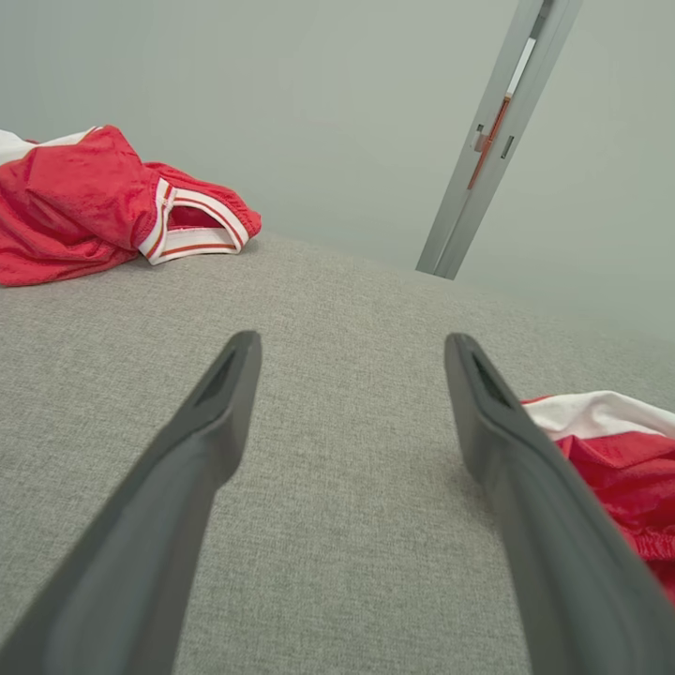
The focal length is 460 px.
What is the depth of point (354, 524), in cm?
21.6
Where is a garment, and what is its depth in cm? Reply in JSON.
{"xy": [52, 209], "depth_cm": 29.6}
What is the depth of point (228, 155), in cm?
72.7
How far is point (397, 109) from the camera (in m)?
0.685
